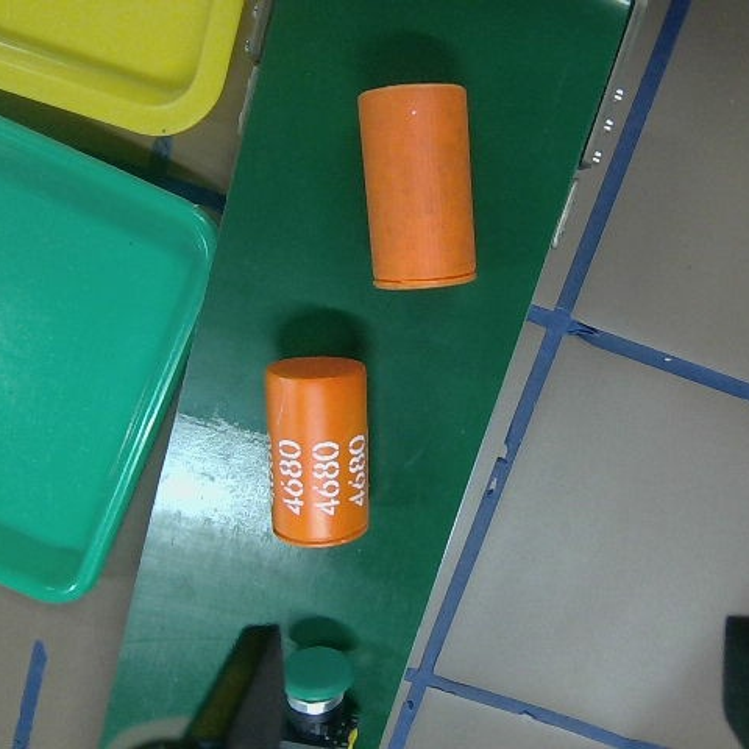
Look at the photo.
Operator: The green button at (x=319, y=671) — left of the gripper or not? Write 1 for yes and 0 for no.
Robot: 1
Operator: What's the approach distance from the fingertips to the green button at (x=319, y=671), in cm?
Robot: 19.7 cm.
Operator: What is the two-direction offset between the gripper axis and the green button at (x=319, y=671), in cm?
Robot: Left by 7.6 cm, then down by 11.6 cm.
